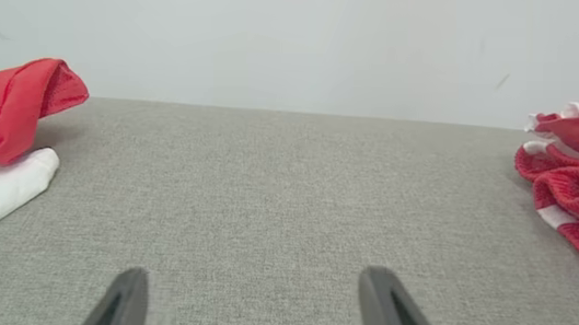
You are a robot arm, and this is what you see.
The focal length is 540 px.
Distance (pixel 557,24, pixel 23,280) (inches): 23.0
Distance (pixel 400,185, pixel 206,100) (inches): 13.2
Distance (pixel 10,60, pixel 440,245) (inches): 20.1
distance from camera to pixel 400,185 (inches): 12.8
pixel 206,100 depth from viewpoint (inches): 23.9
